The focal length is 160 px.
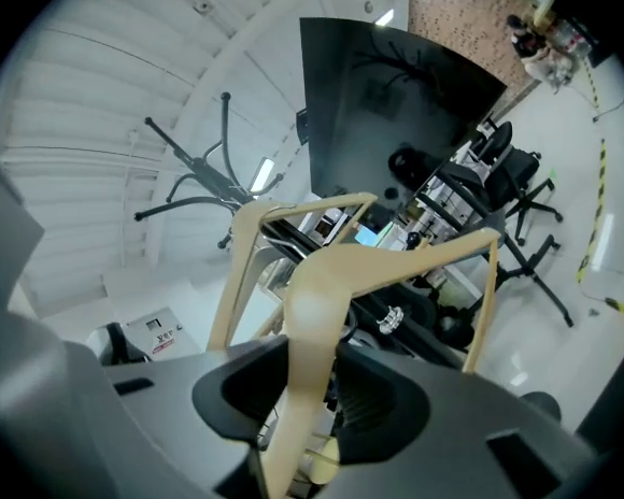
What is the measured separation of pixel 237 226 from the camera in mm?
229

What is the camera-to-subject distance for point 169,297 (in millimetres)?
1449

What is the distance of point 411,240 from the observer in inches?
7.94

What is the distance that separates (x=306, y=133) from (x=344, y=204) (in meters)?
0.896

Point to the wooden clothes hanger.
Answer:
(316, 287)

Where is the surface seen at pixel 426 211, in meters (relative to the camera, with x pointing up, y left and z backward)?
(0.471, -1.383, -1.700)

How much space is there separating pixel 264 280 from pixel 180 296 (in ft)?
4.314

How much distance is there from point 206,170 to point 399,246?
136.8 cm

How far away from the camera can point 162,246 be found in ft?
5.449

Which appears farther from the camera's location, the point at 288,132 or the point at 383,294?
the point at 288,132

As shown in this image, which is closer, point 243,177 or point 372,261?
point 372,261

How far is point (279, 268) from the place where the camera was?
8.275ft

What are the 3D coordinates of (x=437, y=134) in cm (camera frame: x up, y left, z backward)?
(40.4, -43.4, -41.3)

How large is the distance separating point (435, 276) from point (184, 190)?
2853 millimetres

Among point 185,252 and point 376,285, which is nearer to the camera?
point 376,285

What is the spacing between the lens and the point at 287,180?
289.5cm

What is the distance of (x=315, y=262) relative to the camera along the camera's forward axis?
0.399ft

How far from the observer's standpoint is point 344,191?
1.106m
